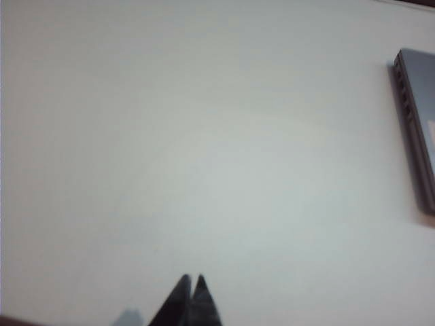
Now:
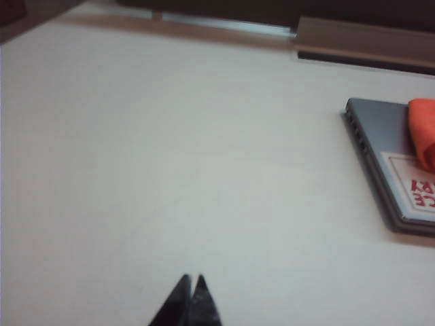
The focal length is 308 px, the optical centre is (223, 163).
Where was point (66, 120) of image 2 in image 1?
[83, 58]
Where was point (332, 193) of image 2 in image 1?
[365, 165]
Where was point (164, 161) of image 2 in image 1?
[185, 113]
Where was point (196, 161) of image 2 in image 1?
[219, 117]
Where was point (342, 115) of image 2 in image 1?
[390, 68]
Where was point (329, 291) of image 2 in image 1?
[347, 273]
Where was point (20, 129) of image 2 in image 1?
[35, 66]
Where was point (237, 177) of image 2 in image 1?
[262, 138]
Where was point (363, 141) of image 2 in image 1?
[409, 105]
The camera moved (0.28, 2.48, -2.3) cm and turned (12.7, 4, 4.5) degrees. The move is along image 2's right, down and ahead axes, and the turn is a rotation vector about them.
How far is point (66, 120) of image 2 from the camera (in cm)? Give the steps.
In image 1: (83, 58)
Lens distortion: small
With the camera's turn undone = (83, 58) rotated by (-12.7, -4, -4.5) degrees = (58, 139)
Shift in y = 139 − 120 = 19 px
Pixels from centre = 139 − 163 = -24 px
Depth = (focal length × move down − pixels from centre × move ahead) / shift = (308 × 2.48 − (-24) × (-2.3)) / 19 = (763.84 − 55.2) / 19 = 708.64 / 19 = 37.3 cm
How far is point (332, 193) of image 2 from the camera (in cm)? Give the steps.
In image 1: (365, 165)
Lens distortion: small
With the camera's turn undone = (365, 165) rotated by (-12.7, -4, -4.5) degrees = (345, 223)
Shift in y = 223 − 193 = 30 px
Pixels from centre = 223 − 163 = 60 px
Depth = (focal length × move down − pixels from centre × move ahead) / shift = (308 × 2.48 − 60 × (-2.3)) / 30 = (763.84 − (-138)) / 30 = 901.84 / 30 = 30.1 cm
